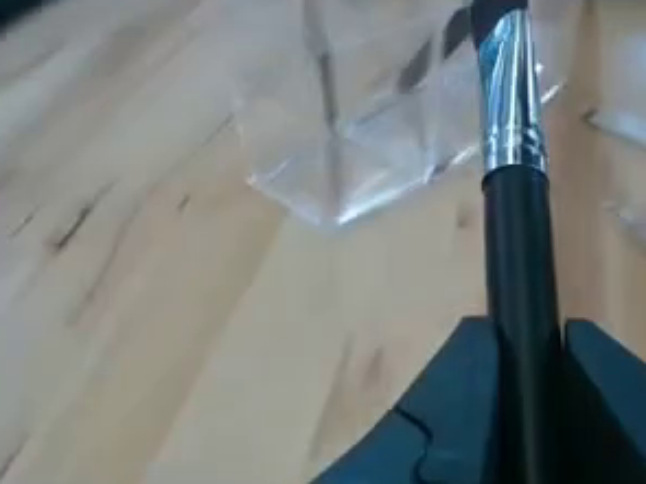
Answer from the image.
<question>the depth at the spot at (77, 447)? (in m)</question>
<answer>Maybe 0.227m.</answer>
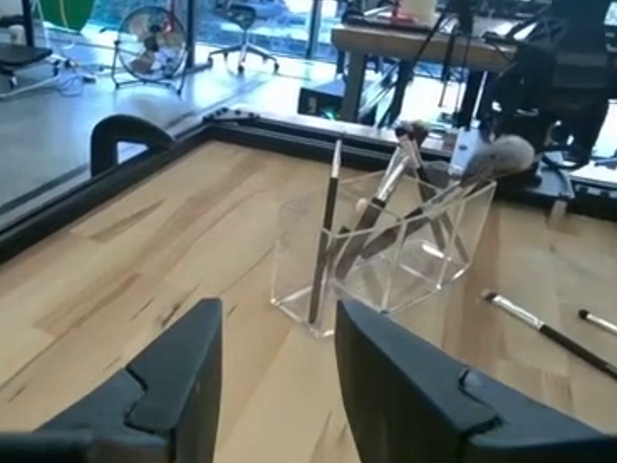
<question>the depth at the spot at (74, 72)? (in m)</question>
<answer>Maybe 4.185m.</answer>
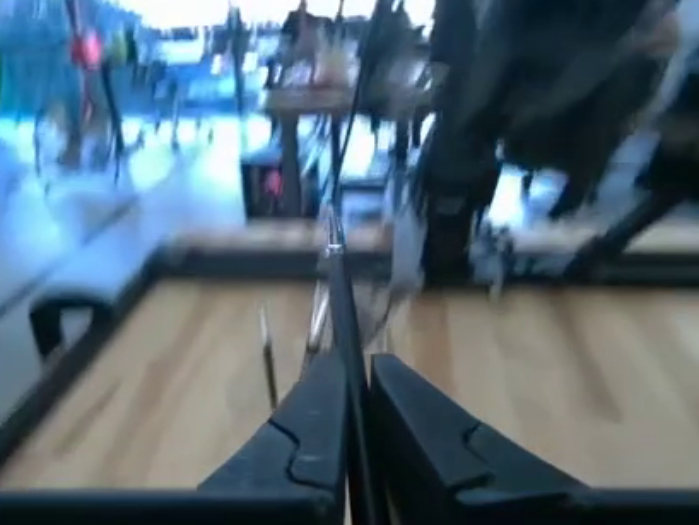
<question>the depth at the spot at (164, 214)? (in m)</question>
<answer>Maybe 3.334m.</answer>
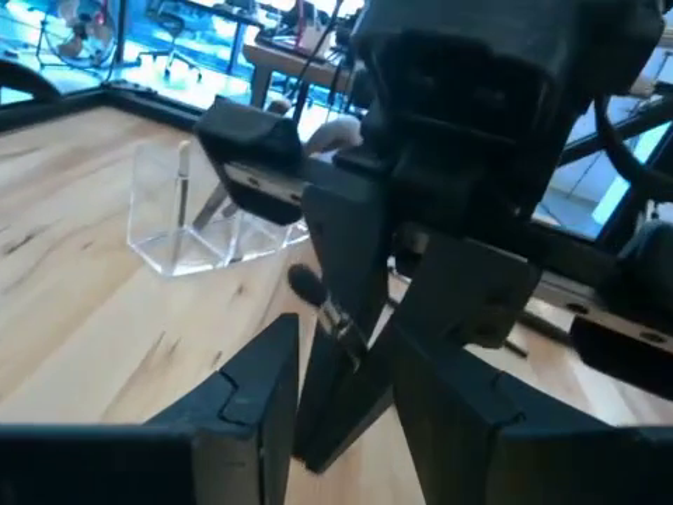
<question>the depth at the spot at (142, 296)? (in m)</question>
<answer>Maybe 0.298m.</answer>
